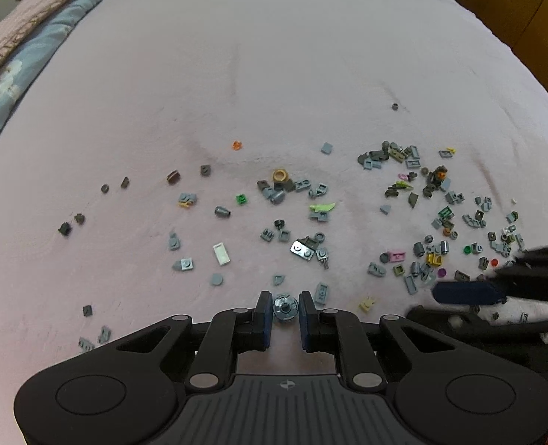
Input: Give me the range from the camera to the pink bed sheet at (281,71). In centimetres, please. Roughly is fine.
Output: 29 cm
Input: How far is the point at (310,116) from me, looking through this camera? In centimetres, please. Roughly is fine.
Output: 26 cm
Input: Guess how far the point at (351,225) is from the lens. In centimetres, please. Roughly is fine.
Output: 21 cm
Input: How far are the pink bed sheet at (281,71) and the point at (485,87) from each other? In centimetres, please. Roughly is fine.
Output: 37 cm
Input: Range to the point at (280,156)? In centimetres, please. Roughly is fine.
Output: 24 cm
